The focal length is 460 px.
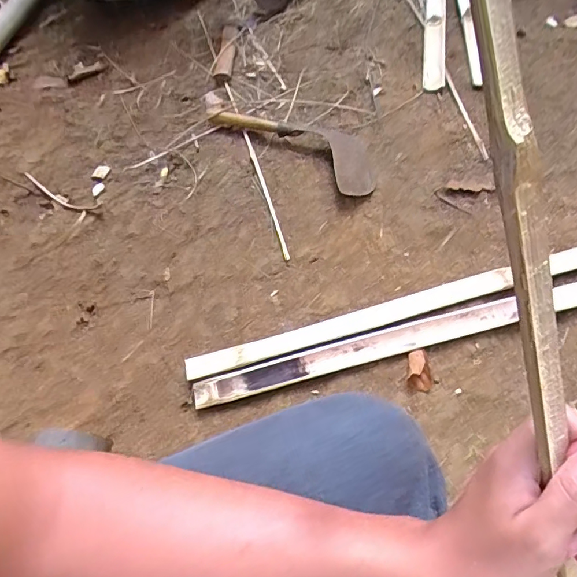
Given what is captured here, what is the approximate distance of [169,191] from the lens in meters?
0.88

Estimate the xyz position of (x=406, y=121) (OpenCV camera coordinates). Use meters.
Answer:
(0.235, -0.334, 0.924)

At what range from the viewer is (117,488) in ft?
0.92

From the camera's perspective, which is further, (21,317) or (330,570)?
(21,317)

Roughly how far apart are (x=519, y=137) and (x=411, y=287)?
536 mm

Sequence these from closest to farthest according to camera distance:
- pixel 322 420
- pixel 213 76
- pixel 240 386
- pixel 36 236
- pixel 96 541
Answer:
pixel 96 541 < pixel 322 420 < pixel 240 386 < pixel 36 236 < pixel 213 76

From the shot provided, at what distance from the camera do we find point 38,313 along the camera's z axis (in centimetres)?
74.5

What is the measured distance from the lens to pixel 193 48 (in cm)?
114.5

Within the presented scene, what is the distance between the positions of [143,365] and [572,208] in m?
0.75

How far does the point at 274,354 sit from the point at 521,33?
0.97 metres

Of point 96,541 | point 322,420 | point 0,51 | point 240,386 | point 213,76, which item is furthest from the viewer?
point 0,51

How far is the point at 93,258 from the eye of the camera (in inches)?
31.48

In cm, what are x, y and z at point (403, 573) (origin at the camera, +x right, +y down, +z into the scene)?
(6.7, 16.7, 27.1)

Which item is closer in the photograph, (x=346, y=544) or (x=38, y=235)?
(x=346, y=544)

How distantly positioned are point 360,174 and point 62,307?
0.56m

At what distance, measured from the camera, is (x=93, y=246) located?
32.08 inches

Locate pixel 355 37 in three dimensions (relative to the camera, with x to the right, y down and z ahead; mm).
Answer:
(161, -600, 1111)

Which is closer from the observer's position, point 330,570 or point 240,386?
point 330,570

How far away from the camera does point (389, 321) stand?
26.70 inches

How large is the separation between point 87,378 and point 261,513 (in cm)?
47.3

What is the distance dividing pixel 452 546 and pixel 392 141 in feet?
2.52

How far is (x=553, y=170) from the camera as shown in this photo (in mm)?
841

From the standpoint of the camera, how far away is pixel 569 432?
26.5 cm
